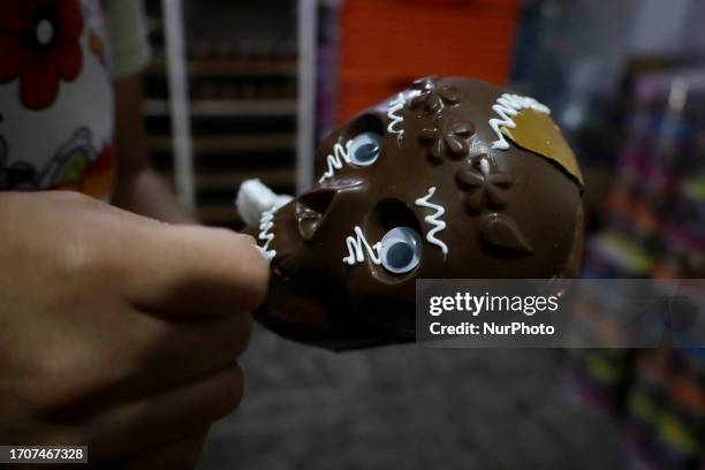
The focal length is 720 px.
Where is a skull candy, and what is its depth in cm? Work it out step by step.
Position in the image: (422, 211)
Opposite edges: (256, 315), (560, 137)
Size in pixels = √((560 - 256)² + (315 - 137)²) = 352 px
Real size ≈ 13.0 cm
Distance from the camera = focal length × real size / size in pixels = 720 × 13.0 / 352 = 26.6 cm
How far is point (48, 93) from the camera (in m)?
0.292
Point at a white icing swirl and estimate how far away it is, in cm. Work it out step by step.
Position in the image: (433, 220)
Opposite edges: (429, 188), (444, 259)
Size in pixels = √((444 - 429)² + (259 - 188)²) = 73 px
Real size ≈ 2.6 cm
Distance from the camera = focal length × real size / size in pixels = 720 × 2.6 / 73 = 25.6 cm
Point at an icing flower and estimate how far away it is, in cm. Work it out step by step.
Position in the image: (447, 141)
Opposite edges: (422, 143), (474, 133)
Size in pixels = √((474 - 422)² + (143 - 133)²) = 53 px
Real size ≈ 1.9 cm
Distance from the camera = focal length × real size / size in pixels = 720 × 1.9 / 53 = 25.8 cm
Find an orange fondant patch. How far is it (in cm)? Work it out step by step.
Position in the image: (544, 139)
Opposite edges: (513, 116), (583, 181)
Size in pixels = √((583 - 513)² + (181 - 116)²) = 96 px
Real size ≈ 3.6 cm
Distance from the camera = focal length × real size / size in pixels = 720 × 3.6 / 96 = 27.0 cm
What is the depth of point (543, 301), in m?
0.268
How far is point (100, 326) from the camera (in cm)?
19.7
